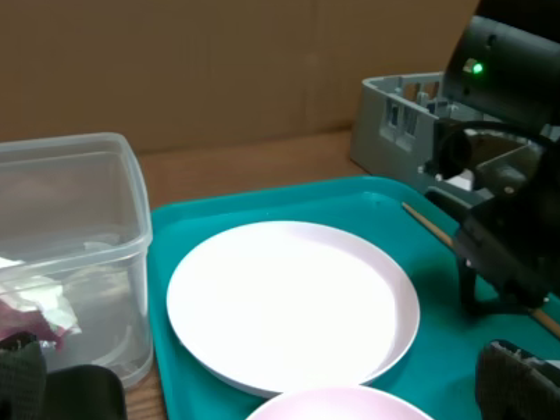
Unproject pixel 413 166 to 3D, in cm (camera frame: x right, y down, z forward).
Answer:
(14.8, -4.9, 50.7)

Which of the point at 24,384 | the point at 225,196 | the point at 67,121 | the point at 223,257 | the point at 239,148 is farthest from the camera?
the point at 239,148

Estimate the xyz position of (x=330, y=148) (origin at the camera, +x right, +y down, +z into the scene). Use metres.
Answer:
(0.070, -0.088, 0.641)

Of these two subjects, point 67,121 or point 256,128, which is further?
point 256,128

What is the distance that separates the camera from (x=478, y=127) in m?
0.323

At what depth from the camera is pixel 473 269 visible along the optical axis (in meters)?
0.335

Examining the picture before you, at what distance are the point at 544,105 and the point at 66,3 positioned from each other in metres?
0.480

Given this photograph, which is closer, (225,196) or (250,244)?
(250,244)

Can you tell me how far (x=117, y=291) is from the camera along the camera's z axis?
0.255 m

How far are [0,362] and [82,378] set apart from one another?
0.629ft

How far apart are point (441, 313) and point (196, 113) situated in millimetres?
398

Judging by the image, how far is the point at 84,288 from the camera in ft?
0.800

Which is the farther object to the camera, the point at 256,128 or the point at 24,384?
the point at 256,128

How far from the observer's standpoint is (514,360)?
0.280 feet

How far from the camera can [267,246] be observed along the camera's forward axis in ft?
1.349

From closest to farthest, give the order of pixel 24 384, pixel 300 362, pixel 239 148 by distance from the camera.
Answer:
pixel 24 384 → pixel 300 362 → pixel 239 148

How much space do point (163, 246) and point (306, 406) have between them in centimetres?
23.0

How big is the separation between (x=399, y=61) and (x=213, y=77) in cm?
28.9

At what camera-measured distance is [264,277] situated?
382 mm

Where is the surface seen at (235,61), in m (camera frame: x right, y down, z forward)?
(-0.059, -0.194, 0.586)

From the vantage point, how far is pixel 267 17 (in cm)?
57.5

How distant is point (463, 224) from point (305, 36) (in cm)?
39.5

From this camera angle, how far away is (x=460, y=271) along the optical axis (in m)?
0.339
